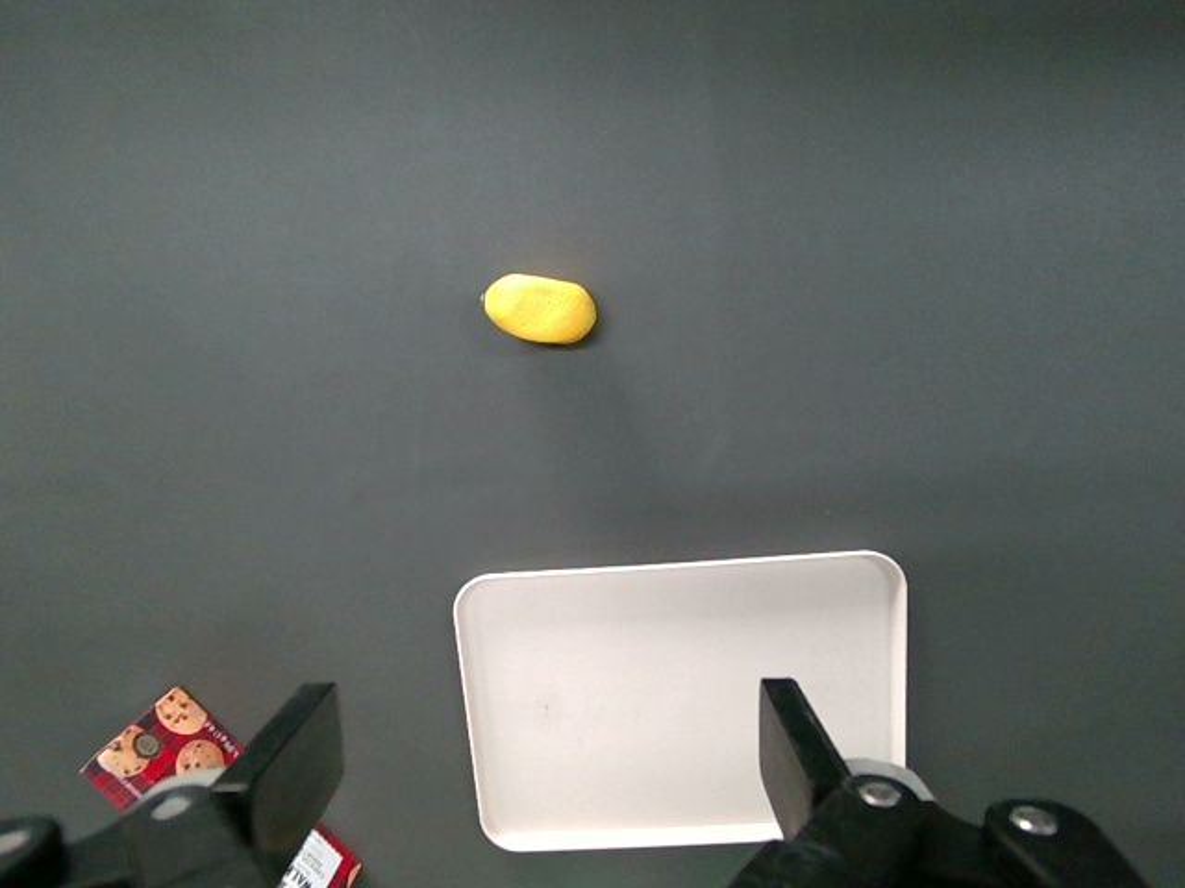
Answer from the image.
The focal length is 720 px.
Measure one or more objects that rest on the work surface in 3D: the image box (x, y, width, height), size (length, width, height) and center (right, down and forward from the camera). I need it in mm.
- yellow lemon: [483, 274, 113, 70], [85, 48, 25], [-41, -105, 562] mm

